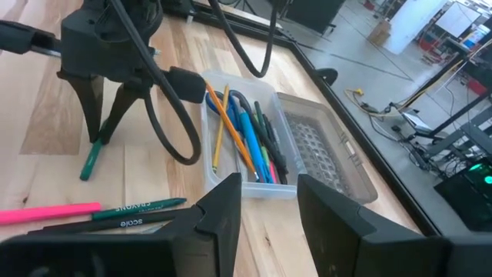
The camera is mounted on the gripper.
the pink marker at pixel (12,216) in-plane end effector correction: 19.6 cm left, 7.0 cm down
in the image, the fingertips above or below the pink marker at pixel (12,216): above
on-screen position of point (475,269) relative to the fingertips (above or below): below
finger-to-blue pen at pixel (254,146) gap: 22.9 cm
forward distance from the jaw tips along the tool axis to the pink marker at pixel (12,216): 6.6 cm
